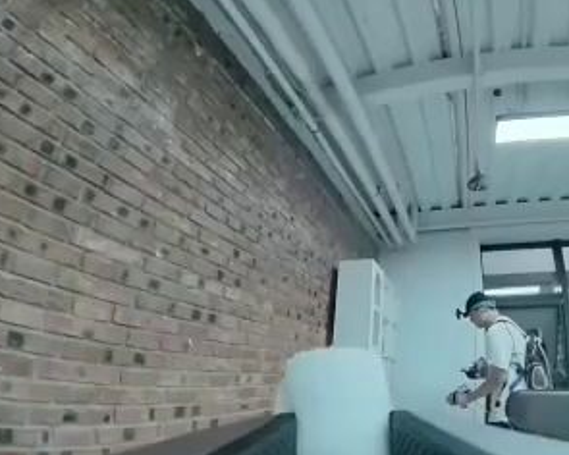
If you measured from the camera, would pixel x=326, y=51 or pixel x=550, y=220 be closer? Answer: Pixel x=326, y=51.
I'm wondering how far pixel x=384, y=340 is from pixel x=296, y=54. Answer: 1.94 meters.
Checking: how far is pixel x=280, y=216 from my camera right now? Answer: 1.57 meters.
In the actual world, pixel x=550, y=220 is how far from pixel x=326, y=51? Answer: 2.70 meters.
